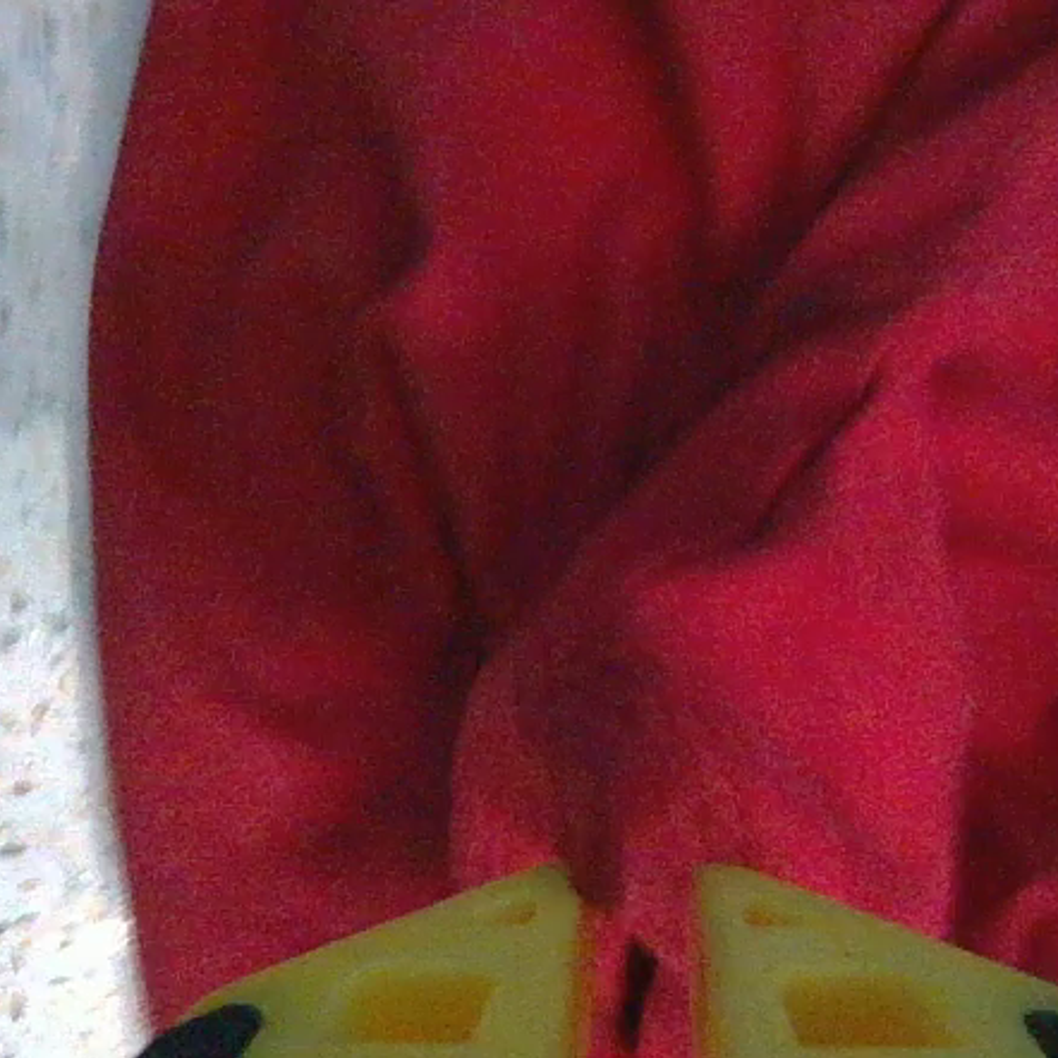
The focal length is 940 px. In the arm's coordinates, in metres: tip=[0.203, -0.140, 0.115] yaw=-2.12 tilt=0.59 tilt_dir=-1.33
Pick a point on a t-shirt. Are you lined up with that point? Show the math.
T-shirt: at (817, 477)
Where the gripper would land: (439, 730)
Offset right in the image ≈ 0.045 m
Offset up in the image ≈ 0.045 m
Image right, in the arm's axes = (cos(yaw), sin(yaw)) = (cos(-2.12), sin(-2.12)) = (-0.522, -0.853)
Image up, in the arm's axes = (-sin(yaw), cos(yaw)) = (0.853, -0.522)
Move = offset right × image right + offset up × image up = 0.045 × (-0.522, -0.853) + 0.045 × (0.853, -0.522) = (0.015, -0.062) m
Target = tip + move = (0.203, -0.140) + (0.015, -0.062) = (0.218, -0.202) m
Distance to move = √(0.015² + (-0.062)²) = 0.064 m
Lined up (within 0.02 m)? 0.064 ≥ 0.02, so no
